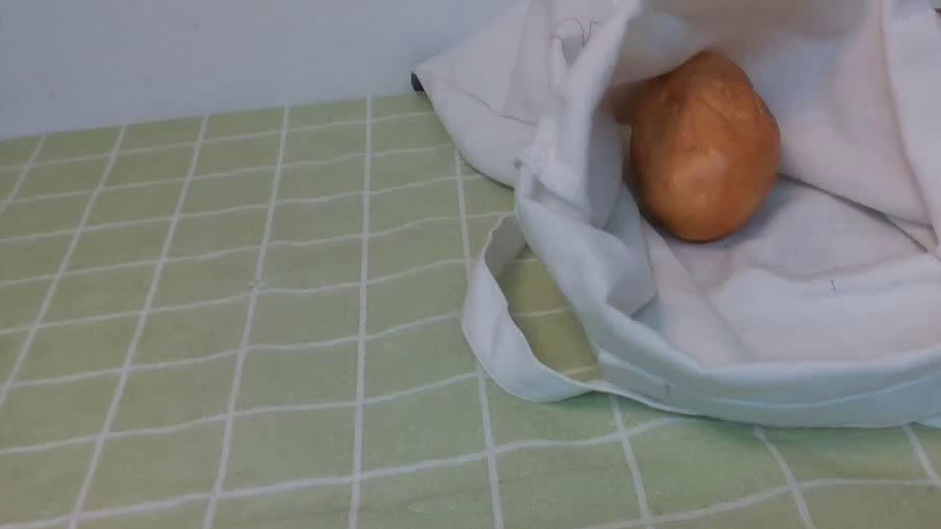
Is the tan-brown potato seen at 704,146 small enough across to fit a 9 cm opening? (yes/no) yes
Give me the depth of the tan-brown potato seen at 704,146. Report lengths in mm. about 374 mm
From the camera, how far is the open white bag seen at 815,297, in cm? about 36.5 cm
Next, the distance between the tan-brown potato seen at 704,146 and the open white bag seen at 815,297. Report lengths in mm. about 75 mm
